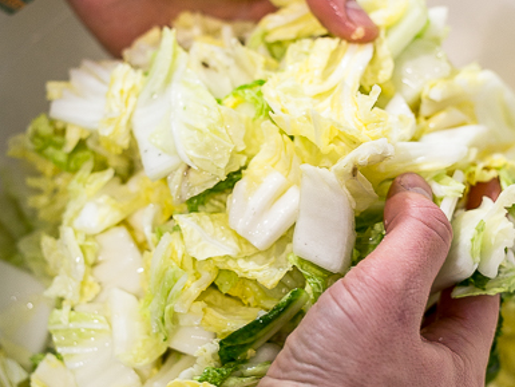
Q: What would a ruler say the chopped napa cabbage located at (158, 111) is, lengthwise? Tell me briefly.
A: Probably 6.5 cm.
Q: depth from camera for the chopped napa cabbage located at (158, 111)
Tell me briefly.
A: 42.8 cm.
